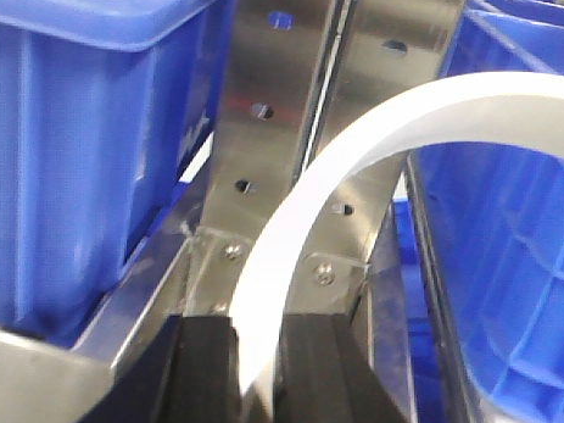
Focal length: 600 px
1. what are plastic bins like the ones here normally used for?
storing or carrying things
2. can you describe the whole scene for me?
a curved white strip arcs up from a dark gripper at the bottom and off toward the right side. behind it are shiny metal rails or panels with round holes and bolts. blue plastic bins sit on the left and right.
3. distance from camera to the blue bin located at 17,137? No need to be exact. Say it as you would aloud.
Twenty-seven centimetres
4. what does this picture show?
a dark gripper with a curved white strip in front of a metal frame, with blue plastic containers on both sides.
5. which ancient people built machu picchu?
the inca built it in the 15th century.
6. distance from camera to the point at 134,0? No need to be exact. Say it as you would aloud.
Twenty-five centimetres
